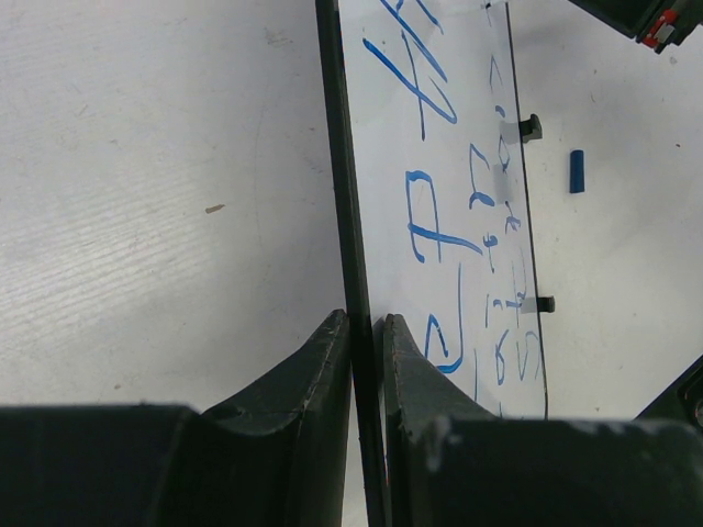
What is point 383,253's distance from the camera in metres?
0.150

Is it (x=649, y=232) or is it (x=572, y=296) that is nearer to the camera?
(x=572, y=296)

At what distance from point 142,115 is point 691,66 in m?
0.583

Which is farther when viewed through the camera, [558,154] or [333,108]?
[558,154]

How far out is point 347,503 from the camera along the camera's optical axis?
33.5 cm

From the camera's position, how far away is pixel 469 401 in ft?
0.260

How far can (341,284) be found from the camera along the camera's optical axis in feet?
1.149

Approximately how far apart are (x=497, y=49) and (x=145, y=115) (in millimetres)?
246

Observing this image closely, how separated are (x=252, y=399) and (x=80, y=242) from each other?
255 mm

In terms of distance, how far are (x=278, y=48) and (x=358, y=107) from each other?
22.6 cm

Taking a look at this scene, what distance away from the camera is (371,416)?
0.413ft

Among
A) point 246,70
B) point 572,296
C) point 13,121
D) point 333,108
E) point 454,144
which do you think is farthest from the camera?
point 572,296

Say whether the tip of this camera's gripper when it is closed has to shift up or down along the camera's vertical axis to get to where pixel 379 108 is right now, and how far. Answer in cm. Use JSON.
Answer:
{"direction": "up", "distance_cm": 7.1}

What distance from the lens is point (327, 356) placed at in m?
0.104

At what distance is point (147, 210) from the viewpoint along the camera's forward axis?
305 mm

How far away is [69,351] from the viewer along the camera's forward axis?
0.286 metres

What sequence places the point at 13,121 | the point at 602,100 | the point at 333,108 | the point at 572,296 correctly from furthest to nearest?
the point at 602,100 > the point at 572,296 > the point at 13,121 > the point at 333,108

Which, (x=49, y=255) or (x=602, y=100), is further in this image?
(x=602, y=100)

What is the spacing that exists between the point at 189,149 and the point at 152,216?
0.050 meters

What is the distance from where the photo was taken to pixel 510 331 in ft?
0.958

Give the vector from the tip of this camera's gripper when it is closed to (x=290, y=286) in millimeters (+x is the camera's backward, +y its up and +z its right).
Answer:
(-186, 3, -47)

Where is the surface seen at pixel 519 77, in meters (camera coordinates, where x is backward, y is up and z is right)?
(-0.422, 0.169, 0.152)

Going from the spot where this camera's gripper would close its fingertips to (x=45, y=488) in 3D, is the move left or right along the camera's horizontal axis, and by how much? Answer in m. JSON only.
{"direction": "left", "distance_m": 0.025}

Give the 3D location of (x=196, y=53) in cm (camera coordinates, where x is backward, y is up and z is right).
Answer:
(-31.9, 13.8, -10.1)

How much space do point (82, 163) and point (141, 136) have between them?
0.037 meters

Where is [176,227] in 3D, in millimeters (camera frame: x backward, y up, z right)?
(-310, 23, -111)

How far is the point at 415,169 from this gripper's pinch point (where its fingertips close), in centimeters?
6.6
